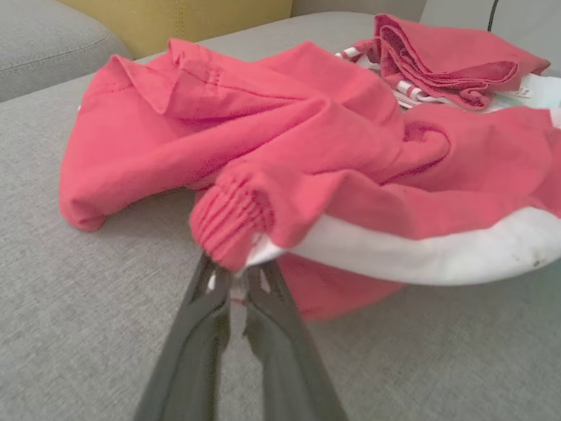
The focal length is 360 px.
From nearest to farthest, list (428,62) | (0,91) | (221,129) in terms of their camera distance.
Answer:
(221,129) → (428,62) → (0,91)

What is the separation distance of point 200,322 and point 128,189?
8.9 cm

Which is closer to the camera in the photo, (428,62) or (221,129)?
(221,129)

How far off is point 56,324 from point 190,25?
509 millimetres

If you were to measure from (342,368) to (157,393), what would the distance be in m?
0.096

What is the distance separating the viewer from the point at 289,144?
120mm

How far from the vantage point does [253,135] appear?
130mm

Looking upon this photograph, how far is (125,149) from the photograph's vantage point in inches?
5.98

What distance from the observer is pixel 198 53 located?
0.477ft

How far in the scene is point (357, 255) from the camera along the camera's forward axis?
10.3 centimetres

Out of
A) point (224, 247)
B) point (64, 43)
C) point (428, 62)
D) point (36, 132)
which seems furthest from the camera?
point (64, 43)

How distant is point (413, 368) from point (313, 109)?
105mm

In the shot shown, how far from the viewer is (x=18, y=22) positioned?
428 mm

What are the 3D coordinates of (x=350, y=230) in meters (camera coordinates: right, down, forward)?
(0.019, 0.005, 0.102)

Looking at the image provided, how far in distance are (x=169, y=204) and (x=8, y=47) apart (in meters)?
0.392

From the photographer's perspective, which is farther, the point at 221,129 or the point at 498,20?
the point at 498,20

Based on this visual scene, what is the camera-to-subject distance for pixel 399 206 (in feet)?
0.374

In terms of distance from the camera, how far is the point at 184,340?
0.221 ft

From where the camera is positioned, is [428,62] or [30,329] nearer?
[30,329]

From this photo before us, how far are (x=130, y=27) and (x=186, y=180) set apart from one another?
1.715 feet

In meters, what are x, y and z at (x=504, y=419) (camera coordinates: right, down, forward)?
(0.084, 0.078, 0.141)

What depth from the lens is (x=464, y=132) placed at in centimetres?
16.2

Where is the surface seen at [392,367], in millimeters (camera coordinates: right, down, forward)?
(43, 60, 143)
